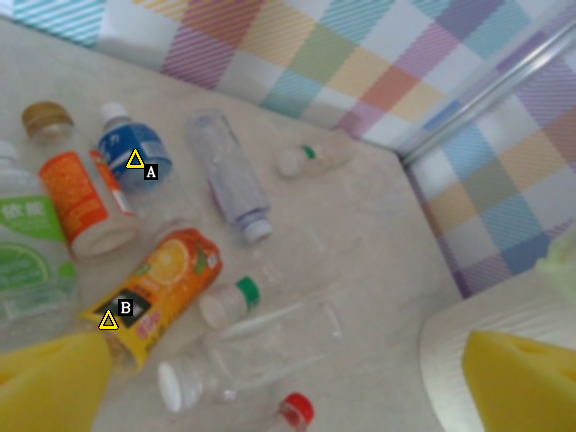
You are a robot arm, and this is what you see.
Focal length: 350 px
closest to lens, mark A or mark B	Mark B
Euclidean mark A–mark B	15.7 cm
